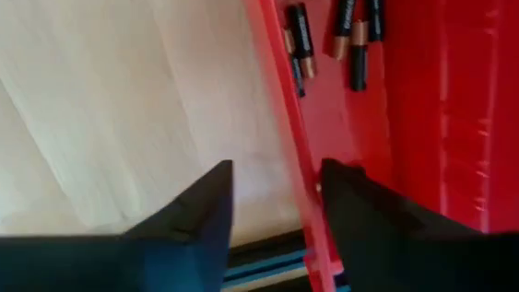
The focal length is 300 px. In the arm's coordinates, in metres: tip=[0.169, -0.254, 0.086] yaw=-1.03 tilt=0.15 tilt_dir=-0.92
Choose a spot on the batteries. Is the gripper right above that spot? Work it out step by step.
Batteries: pixel (345, 20)
Where the gripper would land: (240, 103)
Gap right in the image ≈ 0.059 m
Gap up in the image ≈ 0.054 m
Image right, in the arm's axes = (cos(yaw), sin(yaw)) = (cos(-1.03), sin(-1.03)) = (0.515, -0.857)
Image up, in the arm's axes = (-sin(yaw), cos(yaw)) = (0.857, 0.515)
Move = gap right × image right + gap up × image up = 0.059 × (0.515, -0.857) + 0.054 × (0.857, 0.515) = (0.077, -0.023) m
New position = tip + move = (0.169, -0.254) + (0.077, -0.023) = (0.246, -0.277) m
Distance to move = √(0.077² + (-0.023)²) = 0.080 m
Lined up (within 0.02 m)? 0.080 ≥ 0.02, so no
